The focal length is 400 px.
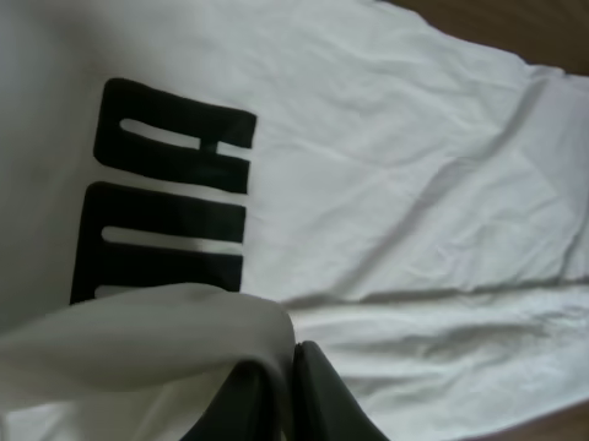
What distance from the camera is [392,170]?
0.29 metres

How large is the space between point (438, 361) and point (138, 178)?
0.24 meters

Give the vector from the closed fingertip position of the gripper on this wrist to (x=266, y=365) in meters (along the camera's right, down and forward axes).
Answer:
(-0.002, -0.004, -0.013)

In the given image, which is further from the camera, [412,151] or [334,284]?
[412,151]

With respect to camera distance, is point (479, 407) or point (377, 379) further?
point (479, 407)

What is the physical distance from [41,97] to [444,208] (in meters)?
0.28

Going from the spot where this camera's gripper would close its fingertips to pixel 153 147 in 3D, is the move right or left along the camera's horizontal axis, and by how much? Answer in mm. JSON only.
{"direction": "left", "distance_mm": 72}

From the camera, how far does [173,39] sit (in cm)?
22.5

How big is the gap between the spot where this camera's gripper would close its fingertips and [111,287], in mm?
129

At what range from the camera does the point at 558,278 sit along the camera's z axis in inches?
15.02

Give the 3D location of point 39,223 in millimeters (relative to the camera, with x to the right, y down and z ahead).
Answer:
(-118, 1, 180)

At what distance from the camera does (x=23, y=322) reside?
0.562ft

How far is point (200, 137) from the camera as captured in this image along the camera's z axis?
0.737 ft

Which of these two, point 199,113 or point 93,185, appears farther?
point 199,113

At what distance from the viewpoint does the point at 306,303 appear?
0.799ft

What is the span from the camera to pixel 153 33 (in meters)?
0.22

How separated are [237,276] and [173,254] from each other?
0.04 m

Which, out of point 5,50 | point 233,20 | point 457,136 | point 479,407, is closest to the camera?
point 5,50

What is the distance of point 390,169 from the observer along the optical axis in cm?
29.3

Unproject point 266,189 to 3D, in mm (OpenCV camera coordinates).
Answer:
(-17, -19, 241)

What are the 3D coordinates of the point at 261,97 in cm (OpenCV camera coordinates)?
(-2.1, -7.7, 24.8)

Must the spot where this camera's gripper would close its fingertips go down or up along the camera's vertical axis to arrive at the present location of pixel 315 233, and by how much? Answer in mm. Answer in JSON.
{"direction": "up", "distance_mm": 26}

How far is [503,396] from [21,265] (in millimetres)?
346

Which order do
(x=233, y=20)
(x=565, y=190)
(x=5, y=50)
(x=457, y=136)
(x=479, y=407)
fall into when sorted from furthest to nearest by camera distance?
(x=565, y=190)
(x=457, y=136)
(x=479, y=407)
(x=233, y=20)
(x=5, y=50)

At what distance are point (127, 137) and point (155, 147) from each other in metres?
0.01

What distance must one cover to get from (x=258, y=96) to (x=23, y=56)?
0.405 ft

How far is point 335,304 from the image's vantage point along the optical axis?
0.831 feet
